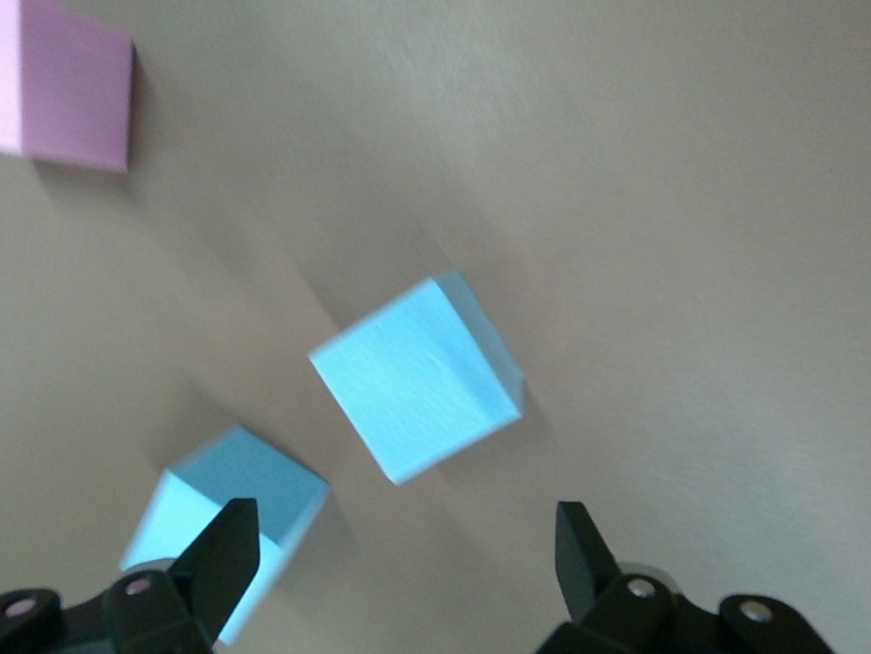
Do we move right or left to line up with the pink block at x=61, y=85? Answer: left
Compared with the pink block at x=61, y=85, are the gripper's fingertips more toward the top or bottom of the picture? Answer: bottom
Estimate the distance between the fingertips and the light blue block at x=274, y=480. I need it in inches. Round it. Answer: roughly 5 inches
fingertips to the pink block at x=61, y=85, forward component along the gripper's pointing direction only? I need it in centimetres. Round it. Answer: roughly 8 centimetres
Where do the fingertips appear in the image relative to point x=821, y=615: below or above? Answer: above
